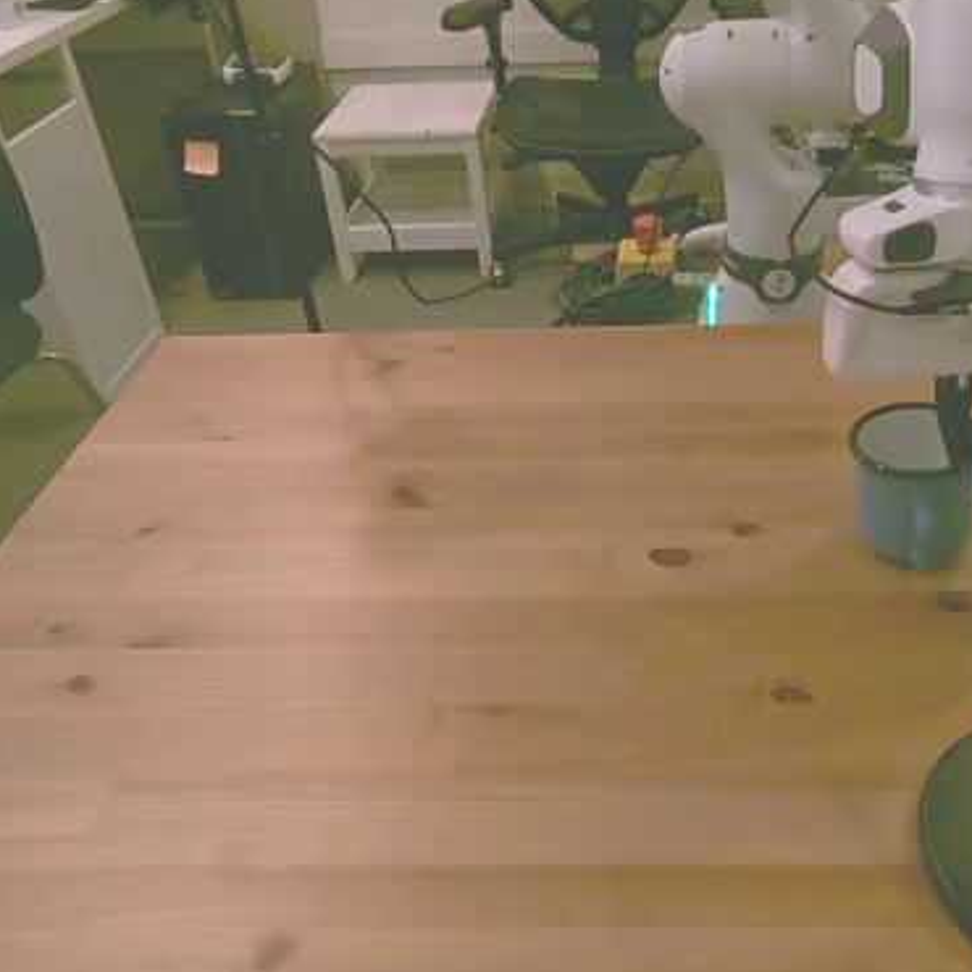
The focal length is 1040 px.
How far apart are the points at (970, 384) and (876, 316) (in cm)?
8.5
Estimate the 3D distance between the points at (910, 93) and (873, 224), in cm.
8.5
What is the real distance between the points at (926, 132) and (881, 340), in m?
0.127
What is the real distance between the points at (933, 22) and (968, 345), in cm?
19.5
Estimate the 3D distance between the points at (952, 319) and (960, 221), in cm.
6.9
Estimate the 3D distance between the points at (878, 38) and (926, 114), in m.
0.072
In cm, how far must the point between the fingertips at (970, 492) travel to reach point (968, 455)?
3.6
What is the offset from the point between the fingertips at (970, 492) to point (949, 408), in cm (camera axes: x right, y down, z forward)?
-2.6, -5.8, -3.6
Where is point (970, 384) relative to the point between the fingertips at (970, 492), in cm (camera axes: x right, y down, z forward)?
-1.4, -7.3, -4.2
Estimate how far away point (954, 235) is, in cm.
60.5
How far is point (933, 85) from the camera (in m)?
0.593
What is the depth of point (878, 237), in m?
0.609
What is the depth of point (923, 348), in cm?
65.0
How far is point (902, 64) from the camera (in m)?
0.628
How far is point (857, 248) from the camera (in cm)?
61.9
